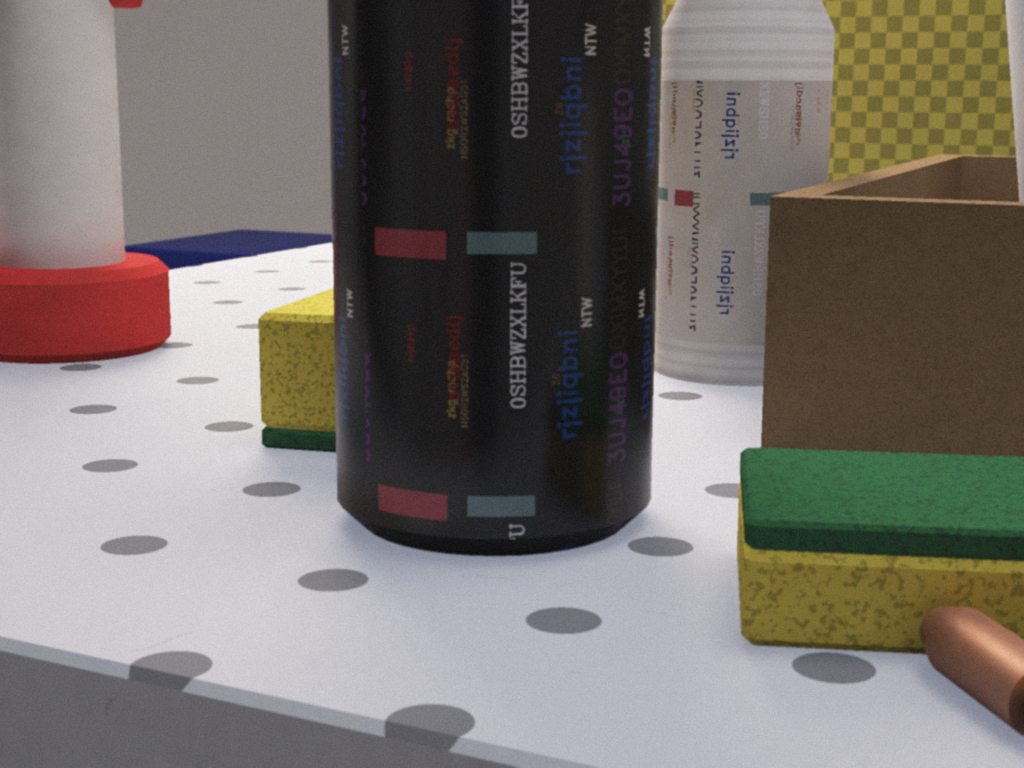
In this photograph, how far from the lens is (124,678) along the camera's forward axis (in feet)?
0.909

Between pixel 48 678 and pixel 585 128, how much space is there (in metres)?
0.158

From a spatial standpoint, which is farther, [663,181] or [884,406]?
[663,181]

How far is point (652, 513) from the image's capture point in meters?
0.378

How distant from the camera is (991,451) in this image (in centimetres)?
41.7

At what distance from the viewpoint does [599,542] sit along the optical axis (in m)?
0.354

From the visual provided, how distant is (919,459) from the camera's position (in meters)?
0.329

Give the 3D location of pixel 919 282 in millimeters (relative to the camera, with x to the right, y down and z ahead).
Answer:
(114, -28, 417)

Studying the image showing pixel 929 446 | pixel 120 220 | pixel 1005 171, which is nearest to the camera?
pixel 929 446

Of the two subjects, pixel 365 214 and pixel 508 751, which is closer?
pixel 508 751

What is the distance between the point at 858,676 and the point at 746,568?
2.9cm

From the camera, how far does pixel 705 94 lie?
20.57 inches

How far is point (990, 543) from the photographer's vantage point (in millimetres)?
277

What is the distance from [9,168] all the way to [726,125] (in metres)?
0.274

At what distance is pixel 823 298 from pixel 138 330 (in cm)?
28.5

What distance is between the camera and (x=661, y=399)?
51.5 centimetres

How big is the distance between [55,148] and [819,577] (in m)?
0.393

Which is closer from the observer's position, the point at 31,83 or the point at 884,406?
the point at 884,406

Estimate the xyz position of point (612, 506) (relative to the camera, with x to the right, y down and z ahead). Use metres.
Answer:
(0.023, 0.028, 0.346)

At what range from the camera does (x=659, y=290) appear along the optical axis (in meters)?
0.555

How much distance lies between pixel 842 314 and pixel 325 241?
6.486ft

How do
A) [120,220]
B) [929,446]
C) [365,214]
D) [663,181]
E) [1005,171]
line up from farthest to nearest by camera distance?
[1005,171]
[120,220]
[663,181]
[929,446]
[365,214]

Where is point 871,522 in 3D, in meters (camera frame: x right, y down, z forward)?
(0.068, 0.026, 0.282)
